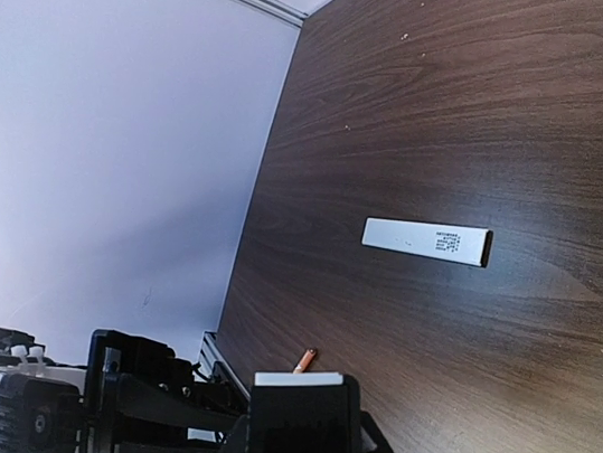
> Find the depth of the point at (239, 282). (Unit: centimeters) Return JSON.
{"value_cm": 67.9}
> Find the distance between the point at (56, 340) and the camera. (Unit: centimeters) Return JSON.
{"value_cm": 63.0}
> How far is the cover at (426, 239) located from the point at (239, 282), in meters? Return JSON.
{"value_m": 0.432}
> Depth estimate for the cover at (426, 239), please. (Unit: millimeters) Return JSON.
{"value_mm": 318}
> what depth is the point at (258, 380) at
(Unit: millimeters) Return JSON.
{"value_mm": 72}
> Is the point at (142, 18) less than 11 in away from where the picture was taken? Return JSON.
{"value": false}
